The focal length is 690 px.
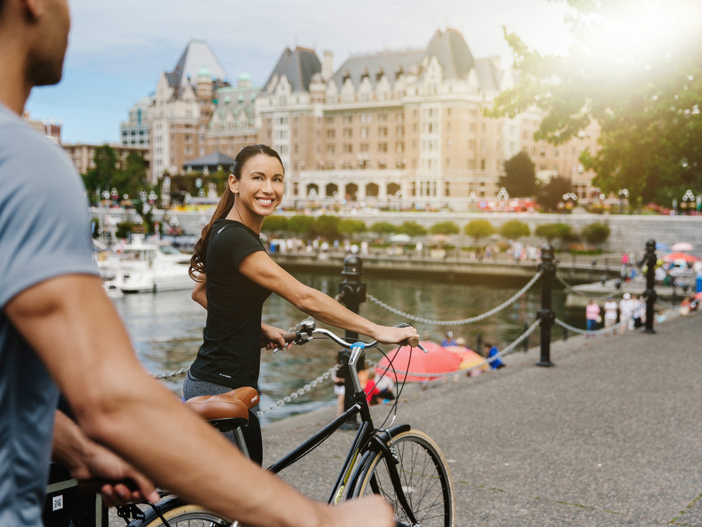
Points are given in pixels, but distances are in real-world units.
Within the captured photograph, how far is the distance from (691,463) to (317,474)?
2.61 m

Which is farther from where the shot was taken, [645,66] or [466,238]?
[466,238]

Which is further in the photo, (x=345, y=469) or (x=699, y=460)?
(x=699, y=460)

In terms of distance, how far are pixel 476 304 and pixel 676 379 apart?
28478 mm

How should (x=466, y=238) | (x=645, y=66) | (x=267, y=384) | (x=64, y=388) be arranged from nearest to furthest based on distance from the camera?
(x=64, y=388) → (x=645, y=66) → (x=267, y=384) → (x=466, y=238)

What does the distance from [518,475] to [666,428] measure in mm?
1809

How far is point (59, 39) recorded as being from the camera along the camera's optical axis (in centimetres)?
91

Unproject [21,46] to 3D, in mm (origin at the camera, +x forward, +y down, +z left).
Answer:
(890, -281, 427)

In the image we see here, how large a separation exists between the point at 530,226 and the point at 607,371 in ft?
153

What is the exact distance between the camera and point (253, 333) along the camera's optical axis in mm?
2711

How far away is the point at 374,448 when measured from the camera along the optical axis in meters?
2.66

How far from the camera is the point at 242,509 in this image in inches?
35.2

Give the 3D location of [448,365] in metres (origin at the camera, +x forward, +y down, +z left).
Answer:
(11.90, 1.76, -1.68)

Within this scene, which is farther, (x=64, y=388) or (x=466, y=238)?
(x=466, y=238)

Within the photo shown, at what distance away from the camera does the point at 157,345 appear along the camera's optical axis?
26.1m

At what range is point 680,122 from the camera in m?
12.4

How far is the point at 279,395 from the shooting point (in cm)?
1851

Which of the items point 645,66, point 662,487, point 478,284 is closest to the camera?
point 662,487

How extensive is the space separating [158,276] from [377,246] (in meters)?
20.1

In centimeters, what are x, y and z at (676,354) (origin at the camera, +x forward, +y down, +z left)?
(901, 118, -423)

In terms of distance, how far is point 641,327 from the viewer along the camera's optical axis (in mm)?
12751

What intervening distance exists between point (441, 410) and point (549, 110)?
905 centimetres

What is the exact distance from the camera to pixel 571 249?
48747 millimetres
